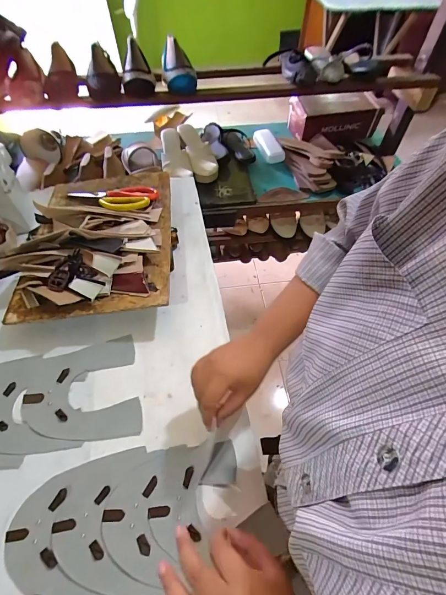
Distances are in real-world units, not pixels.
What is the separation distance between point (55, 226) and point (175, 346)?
336 millimetres

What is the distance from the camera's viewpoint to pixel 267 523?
1.239 ft

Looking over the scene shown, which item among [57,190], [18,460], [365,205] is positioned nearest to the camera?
[365,205]

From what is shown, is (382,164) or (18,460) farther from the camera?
(382,164)

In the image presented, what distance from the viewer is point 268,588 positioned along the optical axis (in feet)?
0.846

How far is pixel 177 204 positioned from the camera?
70.3 cm

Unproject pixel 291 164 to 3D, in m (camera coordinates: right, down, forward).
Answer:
(0.225, -0.436, 1.025)

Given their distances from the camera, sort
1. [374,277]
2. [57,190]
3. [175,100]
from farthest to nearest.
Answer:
[175,100]
[57,190]
[374,277]

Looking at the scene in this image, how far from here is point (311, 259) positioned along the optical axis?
39.8 centimetres

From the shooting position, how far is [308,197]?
957mm

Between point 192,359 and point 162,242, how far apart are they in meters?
0.216

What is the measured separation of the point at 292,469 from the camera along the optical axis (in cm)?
26.2

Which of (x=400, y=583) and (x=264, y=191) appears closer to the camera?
(x=400, y=583)

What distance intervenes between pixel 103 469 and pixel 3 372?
223mm

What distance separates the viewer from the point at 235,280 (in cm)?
155.7

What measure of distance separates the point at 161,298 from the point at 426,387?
15.30 inches

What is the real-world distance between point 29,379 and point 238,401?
1.089 ft

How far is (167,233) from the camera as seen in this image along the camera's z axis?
1.900ft

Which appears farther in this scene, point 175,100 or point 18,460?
point 175,100

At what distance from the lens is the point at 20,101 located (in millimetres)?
743

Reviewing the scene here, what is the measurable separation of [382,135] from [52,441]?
4.261 ft

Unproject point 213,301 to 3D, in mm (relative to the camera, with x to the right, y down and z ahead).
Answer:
(-17, 6, 563)

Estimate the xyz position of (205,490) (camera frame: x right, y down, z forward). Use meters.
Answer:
(-0.022, 0.245, 0.397)
